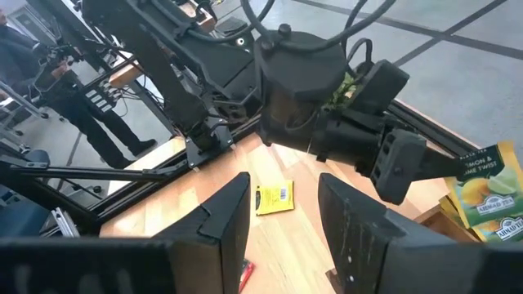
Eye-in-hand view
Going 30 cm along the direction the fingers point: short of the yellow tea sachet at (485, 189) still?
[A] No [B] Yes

A

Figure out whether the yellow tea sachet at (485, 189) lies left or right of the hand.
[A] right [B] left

A

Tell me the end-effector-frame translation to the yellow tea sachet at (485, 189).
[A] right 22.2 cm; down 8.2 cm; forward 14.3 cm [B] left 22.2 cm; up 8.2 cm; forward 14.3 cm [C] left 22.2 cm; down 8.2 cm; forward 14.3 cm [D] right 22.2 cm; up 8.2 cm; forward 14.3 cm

A

